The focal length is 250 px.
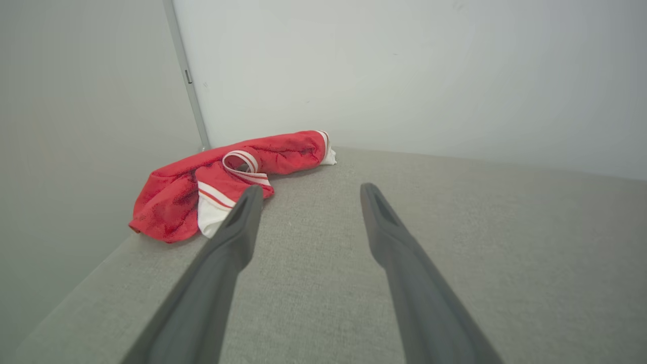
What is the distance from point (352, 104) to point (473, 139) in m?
0.307

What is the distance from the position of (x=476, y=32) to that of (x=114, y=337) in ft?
2.344

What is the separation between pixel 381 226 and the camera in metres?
0.079

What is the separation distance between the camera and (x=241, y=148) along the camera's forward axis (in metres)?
0.332

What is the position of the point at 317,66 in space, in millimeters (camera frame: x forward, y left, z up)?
(601, 12, 262)

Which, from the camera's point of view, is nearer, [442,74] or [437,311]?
[437,311]

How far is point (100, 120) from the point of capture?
48.3 centimetres

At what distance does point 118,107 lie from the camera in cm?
51.2

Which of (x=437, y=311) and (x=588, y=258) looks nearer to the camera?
(x=437, y=311)

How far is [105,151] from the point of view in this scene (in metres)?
0.500

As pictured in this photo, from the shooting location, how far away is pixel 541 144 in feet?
1.844

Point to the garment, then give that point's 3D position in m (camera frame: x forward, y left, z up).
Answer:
[172, 202], at (0.295, 0.180, -0.034)

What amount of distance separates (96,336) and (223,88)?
2.051 feet

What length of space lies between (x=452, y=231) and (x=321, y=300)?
6.43 inches

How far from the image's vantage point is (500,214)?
0.296m

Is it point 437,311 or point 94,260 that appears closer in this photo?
point 437,311

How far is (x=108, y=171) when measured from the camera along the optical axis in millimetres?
512

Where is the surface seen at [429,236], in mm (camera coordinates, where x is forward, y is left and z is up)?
(268, -117, -68)
